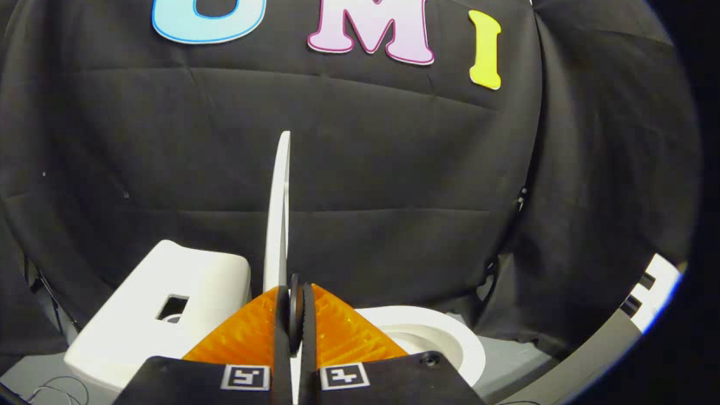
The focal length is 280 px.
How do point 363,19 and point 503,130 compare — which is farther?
point 503,130

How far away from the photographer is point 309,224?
0.713 meters

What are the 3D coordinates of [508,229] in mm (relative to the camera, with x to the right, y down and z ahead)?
(616, 138, 1050)

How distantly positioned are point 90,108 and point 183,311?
58.4cm

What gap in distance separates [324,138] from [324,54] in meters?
0.234

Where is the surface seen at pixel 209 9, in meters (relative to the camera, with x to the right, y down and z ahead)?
(-0.314, -0.505, 0.431)

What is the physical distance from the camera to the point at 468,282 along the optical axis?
3.529ft

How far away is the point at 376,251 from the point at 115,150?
0.762 m

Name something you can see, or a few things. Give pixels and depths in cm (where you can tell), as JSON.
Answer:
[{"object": "raised toilet lid", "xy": [278, 206]}, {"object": "bowl", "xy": [435, 341], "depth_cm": 53.7}]

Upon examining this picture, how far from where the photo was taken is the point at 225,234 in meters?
0.641

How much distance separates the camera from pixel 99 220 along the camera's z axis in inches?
19.69

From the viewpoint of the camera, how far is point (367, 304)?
90.4cm

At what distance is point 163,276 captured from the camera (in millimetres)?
330

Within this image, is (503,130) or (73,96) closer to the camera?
(73,96)

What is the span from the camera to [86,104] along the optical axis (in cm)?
38.8

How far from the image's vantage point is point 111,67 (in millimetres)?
385

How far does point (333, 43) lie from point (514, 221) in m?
0.994

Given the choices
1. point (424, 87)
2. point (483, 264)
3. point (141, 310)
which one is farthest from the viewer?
point (483, 264)
